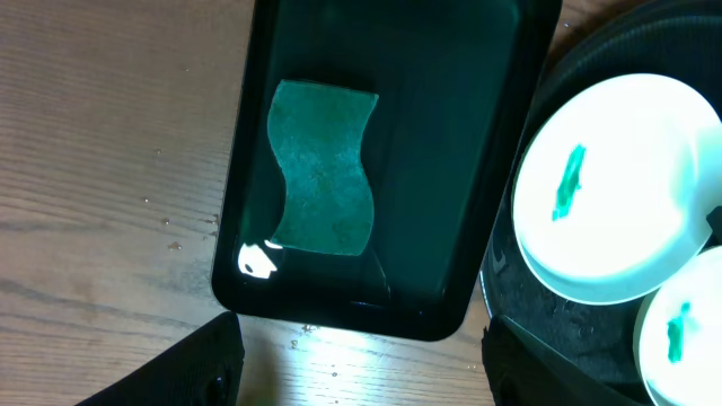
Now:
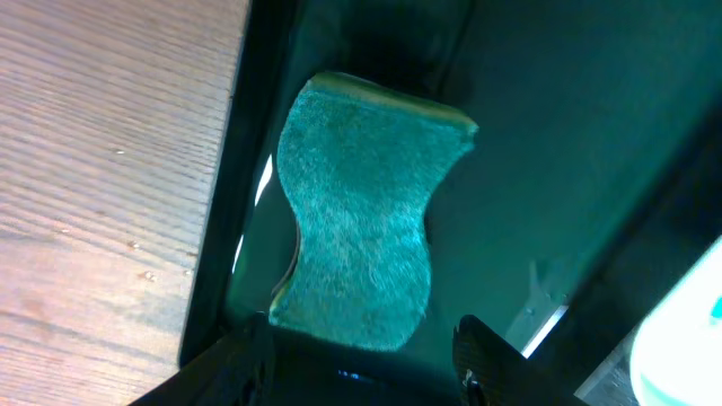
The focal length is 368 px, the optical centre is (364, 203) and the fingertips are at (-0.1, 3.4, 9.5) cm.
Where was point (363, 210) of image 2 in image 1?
[322, 150]
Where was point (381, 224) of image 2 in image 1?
[335, 160]
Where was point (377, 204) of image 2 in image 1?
[330, 145]
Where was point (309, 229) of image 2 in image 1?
[291, 175]
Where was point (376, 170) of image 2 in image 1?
[325, 124]
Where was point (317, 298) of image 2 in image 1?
[301, 220]
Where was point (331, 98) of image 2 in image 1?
[295, 85]
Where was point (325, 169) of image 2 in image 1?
[296, 128]
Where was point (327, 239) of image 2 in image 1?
[303, 177]
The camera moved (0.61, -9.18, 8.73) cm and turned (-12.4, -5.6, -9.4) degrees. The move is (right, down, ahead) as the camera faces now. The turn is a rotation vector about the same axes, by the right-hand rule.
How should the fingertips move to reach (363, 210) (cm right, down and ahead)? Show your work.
Match in image 1: (322, 150)
Lens distortion: small
With the camera's turn undone = (322, 150) rotated by (12.4, 5.6, 9.4) degrees = (373, 62)
Disparity in y = 62 - 210 = -148 px
Pixels from centre = 62 - 203 = -141 px
Depth = (focal length × move down - pixels from centre × move ahead) / disparity = (368 × (-9.18) - (-141) × 8.73) / (-148) = (-3378.24 - (-1230.93)) / (-148) = -2147.31 / (-148) = 14.5 cm
Right of the camera = (x - centre x) × depth / focal length = (363 - 364) × 14.5 / 368 = 0.0 cm
Down from the camera = (y - centre y) × depth / focal length = (210 - 203) × 14.5 / 368 = 0.3 cm
From the fingertips = (right, down, depth) - fingertips = (0.0, 0.3, 14.5) - (-0.1, 3.4, 9.5) = (0.1, -3.1, 5.0) cm
Is that point where the fingertips would close? no
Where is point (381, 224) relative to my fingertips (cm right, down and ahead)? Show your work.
Match in image 1: (335, 160)
Lens distortion: small
With the camera's turn undone = (335, 160) rotated by (12.4, 5.6, 9.4) degrees = (385, 75)
Disparity in y = 75 - 224 = -149 px
Pixels from centre = 75 - 203 = -128 px
Depth = (focal length × move down - pixels from centre × move ahead) / disparity = (368 × (-9.18) - (-128) × 8.73) / (-149) = (-3378.24 - (-1117.44)) / (-149) = -2260.8 / (-149) = 15.2 cm
Right of the camera = (x - centre x) × depth / focal length = (381 - 364) × 15.2 / 368 = 0.7 cm
Down from the camera = (y - centre y) × depth / focal length = (224 - 203) × 15.2 / 368 = 0.9 cm
From the fingertips = (right, down, depth) - fingertips = (0.7, 0.9, 15.2) - (-0.1, 3.4, 9.5) = (0.8, -2.5, 5.7) cm
Is that point where the fingertips would close? no
